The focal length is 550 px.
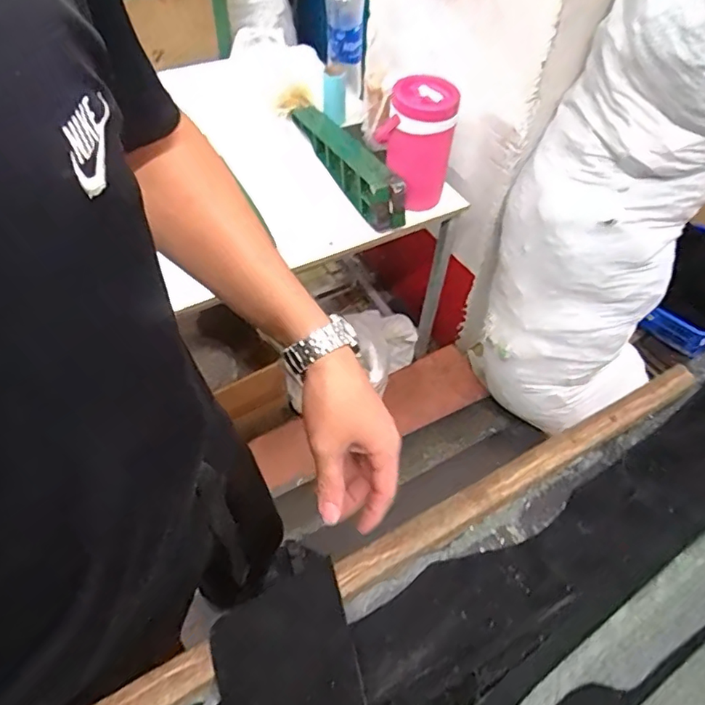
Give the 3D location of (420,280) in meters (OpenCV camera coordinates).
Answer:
(0.224, -0.236, 1.773)

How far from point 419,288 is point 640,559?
1370mm

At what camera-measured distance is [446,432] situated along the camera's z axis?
1633 millimetres

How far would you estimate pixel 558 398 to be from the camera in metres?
1.39

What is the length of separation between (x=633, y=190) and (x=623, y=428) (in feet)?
2.37

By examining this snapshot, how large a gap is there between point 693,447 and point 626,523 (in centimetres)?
11.9

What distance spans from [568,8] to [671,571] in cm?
104.7

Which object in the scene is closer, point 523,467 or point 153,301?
point 153,301

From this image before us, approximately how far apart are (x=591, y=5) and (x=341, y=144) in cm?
58.9

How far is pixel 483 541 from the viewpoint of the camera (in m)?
0.50

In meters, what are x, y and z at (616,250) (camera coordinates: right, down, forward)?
(0.556, -0.215, 1.111)

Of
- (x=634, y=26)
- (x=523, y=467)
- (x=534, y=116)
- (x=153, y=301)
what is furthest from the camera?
(x=534, y=116)

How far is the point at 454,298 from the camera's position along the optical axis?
1.73m

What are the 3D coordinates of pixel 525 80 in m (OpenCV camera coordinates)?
(0.388, -0.609, 1.185)

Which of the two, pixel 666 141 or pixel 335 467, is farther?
pixel 666 141

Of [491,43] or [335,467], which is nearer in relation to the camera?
[335,467]

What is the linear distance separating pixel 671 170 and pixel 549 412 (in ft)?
2.14

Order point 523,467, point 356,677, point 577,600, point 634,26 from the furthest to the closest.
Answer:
1. point 634,26
2. point 523,467
3. point 577,600
4. point 356,677

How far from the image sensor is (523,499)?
0.53 metres

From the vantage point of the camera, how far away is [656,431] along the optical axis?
562 millimetres

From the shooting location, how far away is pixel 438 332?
186.3 cm

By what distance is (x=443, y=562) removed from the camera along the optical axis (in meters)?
0.49

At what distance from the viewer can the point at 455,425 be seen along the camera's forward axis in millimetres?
1629
